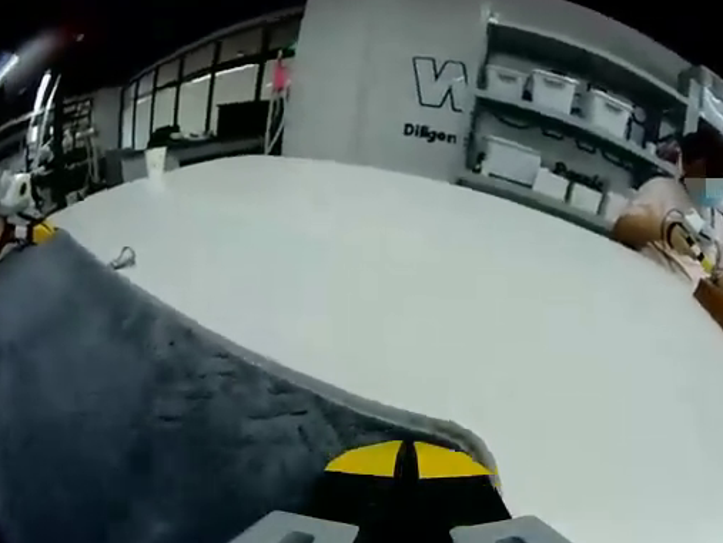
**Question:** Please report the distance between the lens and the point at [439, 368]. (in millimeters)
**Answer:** 167 millimeters

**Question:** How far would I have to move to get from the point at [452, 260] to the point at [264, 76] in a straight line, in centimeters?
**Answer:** 414.1 centimeters

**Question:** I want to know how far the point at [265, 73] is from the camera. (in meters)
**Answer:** 3.198 meters

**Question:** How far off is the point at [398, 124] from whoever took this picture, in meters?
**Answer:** 2.409 meters

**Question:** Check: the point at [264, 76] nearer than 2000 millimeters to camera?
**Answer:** Nope

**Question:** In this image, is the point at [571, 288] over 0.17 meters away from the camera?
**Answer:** Yep

